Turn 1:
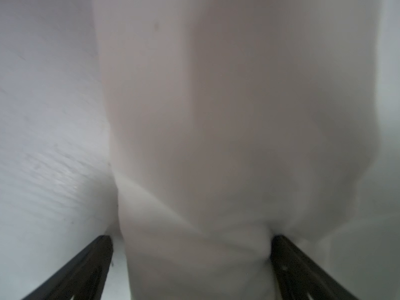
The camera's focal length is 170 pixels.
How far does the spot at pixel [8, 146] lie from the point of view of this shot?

About 7.4 cm from the camera.

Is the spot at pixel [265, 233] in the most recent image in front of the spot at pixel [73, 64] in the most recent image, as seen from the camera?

Nope

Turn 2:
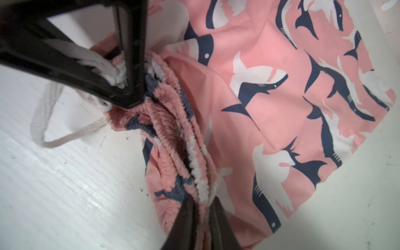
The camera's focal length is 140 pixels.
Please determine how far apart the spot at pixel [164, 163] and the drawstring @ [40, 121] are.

Best guess: 9.1 cm.

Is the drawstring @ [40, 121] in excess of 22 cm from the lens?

Nope

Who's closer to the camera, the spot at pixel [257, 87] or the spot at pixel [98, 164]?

The spot at pixel [98, 164].

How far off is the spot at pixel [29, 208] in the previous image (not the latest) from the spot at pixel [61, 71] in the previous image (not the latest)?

I'd say 6.7 cm.

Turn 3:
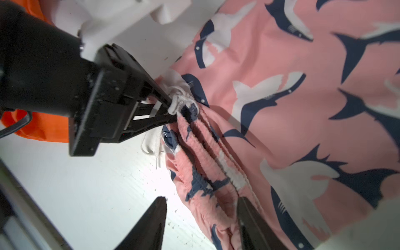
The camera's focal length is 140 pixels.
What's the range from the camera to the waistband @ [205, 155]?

Roughly 15.2 cm from the viewpoint.

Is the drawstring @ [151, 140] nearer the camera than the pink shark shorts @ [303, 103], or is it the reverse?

The closer one is the pink shark shorts.

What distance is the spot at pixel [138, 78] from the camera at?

About 9.6 cm from the camera.

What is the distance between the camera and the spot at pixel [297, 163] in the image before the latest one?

Roughly 18.5 cm from the viewpoint.

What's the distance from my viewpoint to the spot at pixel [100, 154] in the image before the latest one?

Looks like 11.0 cm.

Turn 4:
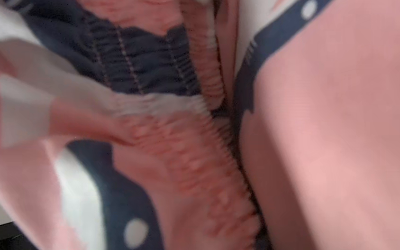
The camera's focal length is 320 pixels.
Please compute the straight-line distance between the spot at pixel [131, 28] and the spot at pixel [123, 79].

That's roughly 1.1 cm.

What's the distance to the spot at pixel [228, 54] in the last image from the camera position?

Approximately 8.2 cm.

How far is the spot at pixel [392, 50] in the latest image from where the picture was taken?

The depth is 4.2 cm.

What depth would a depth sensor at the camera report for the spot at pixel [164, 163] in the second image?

It's 9.5 cm away.

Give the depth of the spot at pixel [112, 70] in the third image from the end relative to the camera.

The depth is 7.9 cm.

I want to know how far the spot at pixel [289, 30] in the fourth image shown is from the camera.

That's 5.7 cm.

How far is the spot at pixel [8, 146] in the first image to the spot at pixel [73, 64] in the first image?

roughly 4.7 cm

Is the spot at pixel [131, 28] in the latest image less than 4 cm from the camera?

Nope

